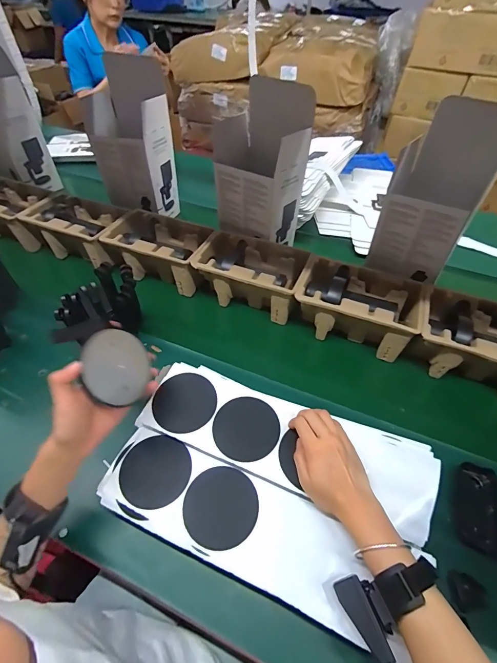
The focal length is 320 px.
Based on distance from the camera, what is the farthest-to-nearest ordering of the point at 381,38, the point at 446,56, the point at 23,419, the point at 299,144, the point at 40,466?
the point at 381,38
the point at 446,56
the point at 299,144
the point at 23,419
the point at 40,466

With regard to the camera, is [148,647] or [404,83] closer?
[148,647]

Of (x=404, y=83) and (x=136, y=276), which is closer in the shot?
(x=136, y=276)

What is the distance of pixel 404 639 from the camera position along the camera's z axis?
32.7cm

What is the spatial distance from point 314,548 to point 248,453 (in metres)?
0.14

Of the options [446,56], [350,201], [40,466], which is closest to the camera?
[40,466]

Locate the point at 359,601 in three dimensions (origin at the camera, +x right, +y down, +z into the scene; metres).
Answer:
(0.111, 0.271, 0.325)

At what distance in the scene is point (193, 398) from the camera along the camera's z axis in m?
0.49

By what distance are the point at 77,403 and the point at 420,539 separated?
1.407ft

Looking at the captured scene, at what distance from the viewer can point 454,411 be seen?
0.56 meters

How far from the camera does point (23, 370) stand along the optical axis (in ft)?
1.98

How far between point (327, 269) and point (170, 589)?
57.6cm

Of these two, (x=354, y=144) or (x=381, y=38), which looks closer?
(x=354, y=144)

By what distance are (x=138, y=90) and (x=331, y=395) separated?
2.897 feet

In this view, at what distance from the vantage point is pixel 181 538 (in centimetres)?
39.7

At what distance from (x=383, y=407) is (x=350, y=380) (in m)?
0.08

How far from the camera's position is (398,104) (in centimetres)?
144.7

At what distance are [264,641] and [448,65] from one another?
6.212ft

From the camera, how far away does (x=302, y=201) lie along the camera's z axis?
0.86 meters

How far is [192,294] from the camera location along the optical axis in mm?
748

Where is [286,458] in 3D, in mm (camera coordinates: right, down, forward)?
(51, 171, 435)

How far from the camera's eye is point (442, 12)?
122.6cm

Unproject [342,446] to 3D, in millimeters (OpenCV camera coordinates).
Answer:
(115, 141, 397)
